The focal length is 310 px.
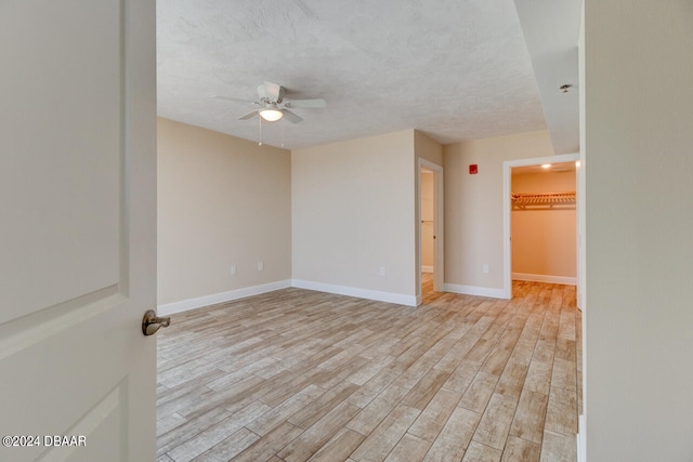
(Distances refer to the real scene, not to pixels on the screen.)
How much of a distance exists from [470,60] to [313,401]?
274cm

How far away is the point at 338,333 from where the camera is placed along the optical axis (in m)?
3.18

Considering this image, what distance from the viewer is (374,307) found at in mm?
4172

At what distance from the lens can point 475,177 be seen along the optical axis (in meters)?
4.79

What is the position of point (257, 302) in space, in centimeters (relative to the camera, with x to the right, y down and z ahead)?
(-130, 104, 446)

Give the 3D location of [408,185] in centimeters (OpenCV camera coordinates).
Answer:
(86, -63, 422)

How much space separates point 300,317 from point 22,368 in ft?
11.2

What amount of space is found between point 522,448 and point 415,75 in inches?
106

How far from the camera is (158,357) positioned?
263 centimetres

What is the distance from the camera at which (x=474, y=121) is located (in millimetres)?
3836

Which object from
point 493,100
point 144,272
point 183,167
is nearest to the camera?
point 144,272

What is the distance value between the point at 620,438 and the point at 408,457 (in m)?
0.88

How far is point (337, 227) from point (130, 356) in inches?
172

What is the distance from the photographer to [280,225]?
5.39 metres

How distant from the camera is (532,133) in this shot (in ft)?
14.1

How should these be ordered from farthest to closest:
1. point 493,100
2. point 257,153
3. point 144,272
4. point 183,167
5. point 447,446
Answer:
point 257,153 → point 183,167 → point 493,100 → point 447,446 → point 144,272

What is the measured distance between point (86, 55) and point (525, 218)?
22.4 ft

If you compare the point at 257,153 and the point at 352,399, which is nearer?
the point at 352,399

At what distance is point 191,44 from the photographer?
7.11 feet

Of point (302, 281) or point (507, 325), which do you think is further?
point (302, 281)

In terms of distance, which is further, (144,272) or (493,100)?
(493,100)

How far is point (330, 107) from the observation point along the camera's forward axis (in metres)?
3.37

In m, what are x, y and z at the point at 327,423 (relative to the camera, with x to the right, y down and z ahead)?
(-0.11, 1.11, 1.76)
